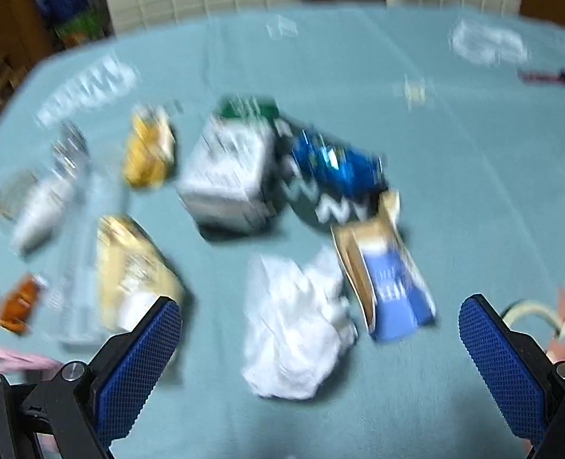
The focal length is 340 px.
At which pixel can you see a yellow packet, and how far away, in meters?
[128,268], 0.192 meters

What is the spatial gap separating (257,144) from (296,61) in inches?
7.59

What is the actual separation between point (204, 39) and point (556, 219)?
1.615 feet

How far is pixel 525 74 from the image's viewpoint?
35.2cm

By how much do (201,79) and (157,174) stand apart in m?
0.159

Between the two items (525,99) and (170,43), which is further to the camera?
(170,43)

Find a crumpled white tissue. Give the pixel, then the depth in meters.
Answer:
[296,323], 0.178 meters

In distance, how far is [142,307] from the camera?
0.187 meters

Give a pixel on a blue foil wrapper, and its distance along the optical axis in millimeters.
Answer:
(334,167), 232 millimeters

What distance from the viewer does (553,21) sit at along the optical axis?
0.912 m

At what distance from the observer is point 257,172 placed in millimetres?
226

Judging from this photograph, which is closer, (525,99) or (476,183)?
(476,183)

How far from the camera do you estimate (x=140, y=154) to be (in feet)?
0.886

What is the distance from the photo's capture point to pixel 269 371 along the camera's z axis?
0.579ft

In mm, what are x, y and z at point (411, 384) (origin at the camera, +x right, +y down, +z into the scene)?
(73, 93, 175)

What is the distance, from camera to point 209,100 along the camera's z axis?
13.30 inches

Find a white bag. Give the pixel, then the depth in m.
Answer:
(230,178), 0.223 m

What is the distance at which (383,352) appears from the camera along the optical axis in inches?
7.43

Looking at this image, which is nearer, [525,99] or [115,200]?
[115,200]

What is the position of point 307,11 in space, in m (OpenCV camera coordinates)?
(0.033, -0.353, 0.468)

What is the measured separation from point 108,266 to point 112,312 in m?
0.028
